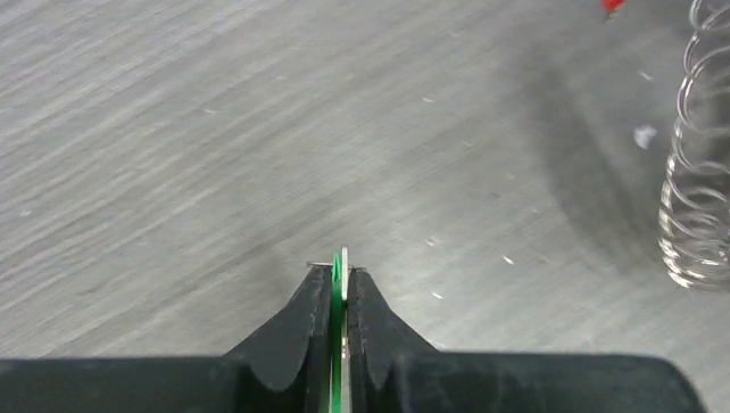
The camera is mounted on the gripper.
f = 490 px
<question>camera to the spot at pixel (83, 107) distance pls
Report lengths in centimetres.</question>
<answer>21.4 centimetres</answer>
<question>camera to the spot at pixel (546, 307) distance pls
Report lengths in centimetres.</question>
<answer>21.2 centimetres</answer>
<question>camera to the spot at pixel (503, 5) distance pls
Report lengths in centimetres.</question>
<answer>22.6 centimetres</answer>
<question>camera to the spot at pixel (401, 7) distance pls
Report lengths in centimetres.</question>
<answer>22.4 centimetres</answer>
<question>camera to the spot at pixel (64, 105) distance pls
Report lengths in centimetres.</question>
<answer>21.3 centimetres</answer>
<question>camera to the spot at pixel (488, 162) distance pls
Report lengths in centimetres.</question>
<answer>21.8 centimetres</answer>
